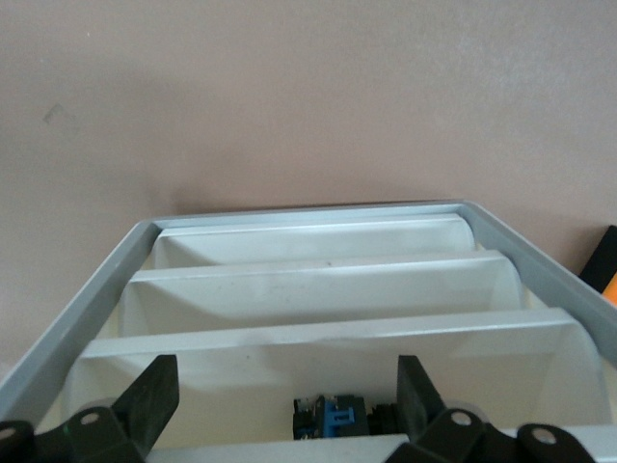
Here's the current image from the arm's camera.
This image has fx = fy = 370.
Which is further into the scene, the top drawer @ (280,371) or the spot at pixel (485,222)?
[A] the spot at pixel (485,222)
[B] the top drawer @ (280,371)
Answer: [A] the spot at pixel (485,222)
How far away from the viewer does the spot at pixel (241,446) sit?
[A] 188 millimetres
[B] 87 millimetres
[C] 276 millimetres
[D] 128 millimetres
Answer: [D] 128 millimetres
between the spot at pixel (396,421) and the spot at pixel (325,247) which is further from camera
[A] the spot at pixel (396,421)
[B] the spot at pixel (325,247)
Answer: [B] the spot at pixel (325,247)
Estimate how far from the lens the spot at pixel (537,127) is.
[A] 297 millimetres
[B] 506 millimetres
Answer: [A] 297 millimetres
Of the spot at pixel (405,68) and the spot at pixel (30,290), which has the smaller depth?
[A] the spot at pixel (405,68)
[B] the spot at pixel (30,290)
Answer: [A] the spot at pixel (405,68)
